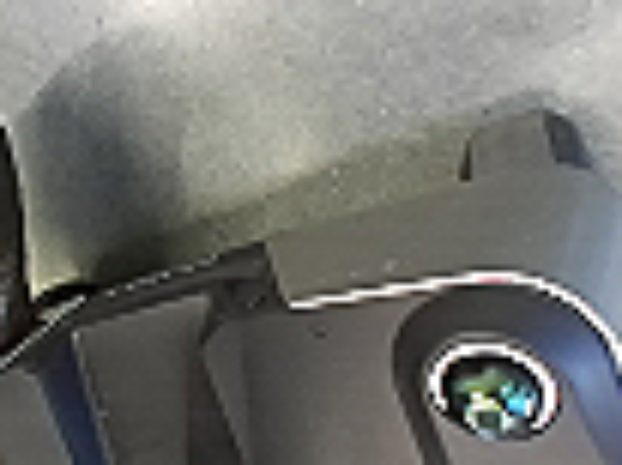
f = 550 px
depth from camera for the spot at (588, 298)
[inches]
9.8 inches from the camera.
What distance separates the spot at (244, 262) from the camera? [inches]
About 16.0 inches from the camera.
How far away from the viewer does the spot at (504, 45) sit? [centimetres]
Approximately 47.9 centimetres.
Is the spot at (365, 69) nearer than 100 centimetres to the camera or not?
yes
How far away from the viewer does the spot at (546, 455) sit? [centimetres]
Somewhere near 27.1 centimetres.
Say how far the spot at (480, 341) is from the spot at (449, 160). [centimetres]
roughly 29.5 centimetres
